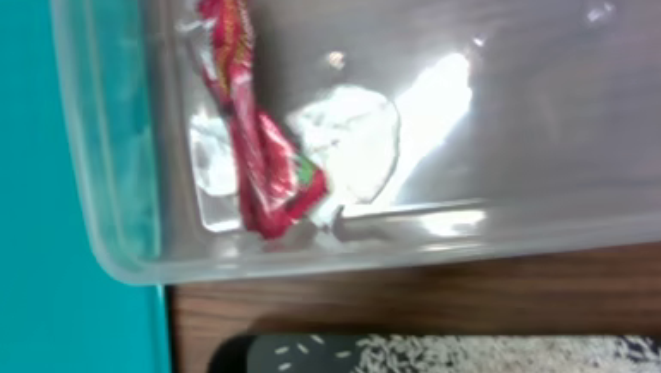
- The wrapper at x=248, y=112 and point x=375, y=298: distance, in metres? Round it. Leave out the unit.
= 0.12
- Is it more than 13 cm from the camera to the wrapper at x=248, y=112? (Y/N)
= Y
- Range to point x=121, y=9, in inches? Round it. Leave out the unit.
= 12
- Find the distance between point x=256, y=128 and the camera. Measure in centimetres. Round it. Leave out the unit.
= 25
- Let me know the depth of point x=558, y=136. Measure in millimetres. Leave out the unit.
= 287
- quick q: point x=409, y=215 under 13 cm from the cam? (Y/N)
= N
